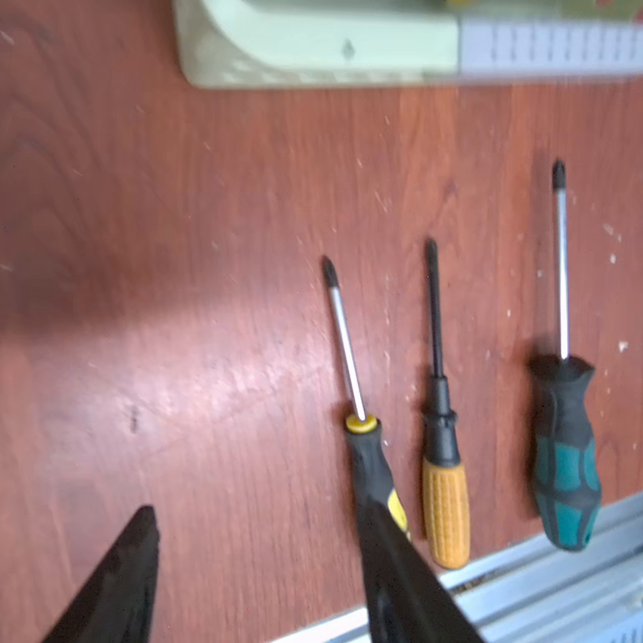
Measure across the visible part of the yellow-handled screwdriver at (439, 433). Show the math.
Physical span ≈ 15.5 cm
Opposite edges: (425, 252), (451, 568)
Span in the image = sqrt((451 - 425)^2 + (568 - 252)^2) = 317 px
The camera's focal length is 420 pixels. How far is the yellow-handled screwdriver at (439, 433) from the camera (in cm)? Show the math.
Distance = focal length * physical span / span in the image = 420 * 15.5 / 317 = 20.5 cm
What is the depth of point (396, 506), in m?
0.203
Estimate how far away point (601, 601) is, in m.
0.293
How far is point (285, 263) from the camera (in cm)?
18.7
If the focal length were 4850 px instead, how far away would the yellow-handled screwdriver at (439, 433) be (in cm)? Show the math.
Distance = focal length * physical span / span in the image = 4850 * 15.5 / 317 = 237.1 cm
